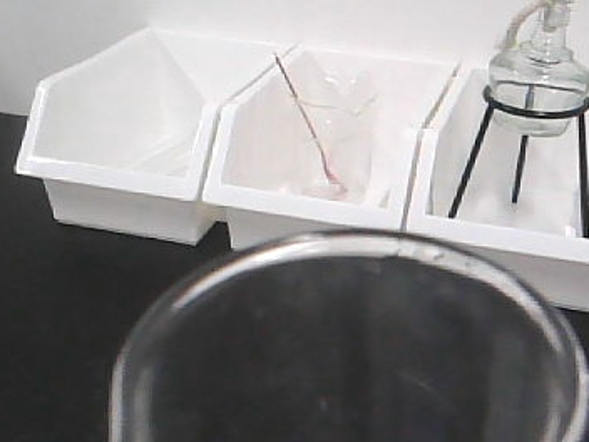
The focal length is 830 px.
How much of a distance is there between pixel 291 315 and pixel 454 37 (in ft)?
2.221

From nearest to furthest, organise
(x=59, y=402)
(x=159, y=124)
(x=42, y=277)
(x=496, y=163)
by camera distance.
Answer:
(x=59, y=402)
(x=42, y=277)
(x=496, y=163)
(x=159, y=124)

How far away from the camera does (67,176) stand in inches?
26.14

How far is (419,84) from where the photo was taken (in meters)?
0.768

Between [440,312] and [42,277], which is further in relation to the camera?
[42,277]

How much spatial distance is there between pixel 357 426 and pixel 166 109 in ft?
2.460

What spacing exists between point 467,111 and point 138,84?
0.315m

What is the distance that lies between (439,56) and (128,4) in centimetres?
31.3

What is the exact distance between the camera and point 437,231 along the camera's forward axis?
22.65 inches

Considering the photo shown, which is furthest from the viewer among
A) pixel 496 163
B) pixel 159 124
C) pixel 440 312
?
pixel 159 124

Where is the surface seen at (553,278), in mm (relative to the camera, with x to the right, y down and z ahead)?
(186, 41, 583)

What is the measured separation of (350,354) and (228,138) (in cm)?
53.5

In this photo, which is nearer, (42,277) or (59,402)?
(59,402)

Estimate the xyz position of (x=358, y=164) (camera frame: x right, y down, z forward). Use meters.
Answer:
(0.058, -0.050, 0.740)

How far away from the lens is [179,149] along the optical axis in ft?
2.757

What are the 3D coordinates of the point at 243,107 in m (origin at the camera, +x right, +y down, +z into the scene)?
(-0.039, -0.089, 0.659)

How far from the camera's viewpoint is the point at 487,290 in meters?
0.107

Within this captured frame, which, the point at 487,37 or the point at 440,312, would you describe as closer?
the point at 440,312

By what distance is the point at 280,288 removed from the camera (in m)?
0.113

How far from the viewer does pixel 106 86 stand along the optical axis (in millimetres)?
759

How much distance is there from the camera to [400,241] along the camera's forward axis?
11.8cm

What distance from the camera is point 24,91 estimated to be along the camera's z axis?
92.9 cm

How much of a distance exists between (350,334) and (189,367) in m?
0.023
